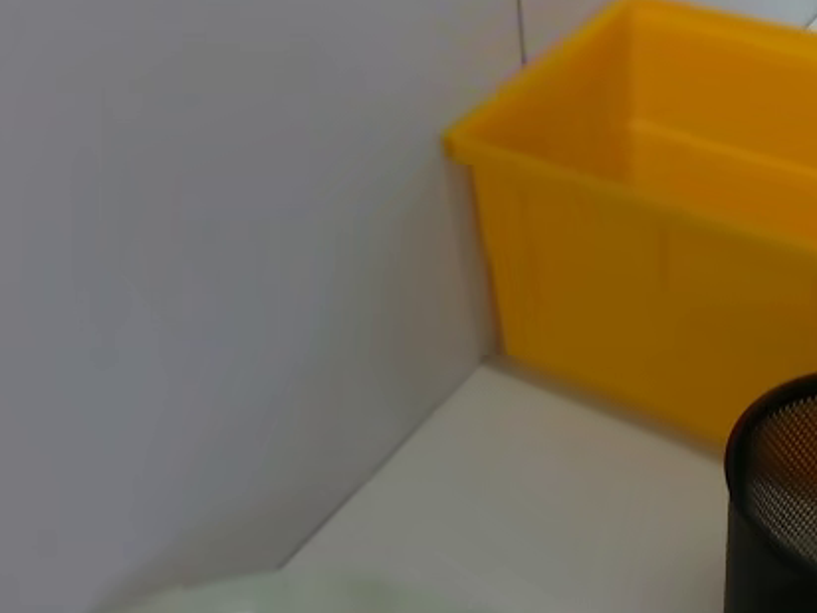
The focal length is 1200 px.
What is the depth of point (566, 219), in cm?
45.7
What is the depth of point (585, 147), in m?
0.542
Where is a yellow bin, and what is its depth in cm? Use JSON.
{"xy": [689, 266], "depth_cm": 43.4}
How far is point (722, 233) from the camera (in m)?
0.411
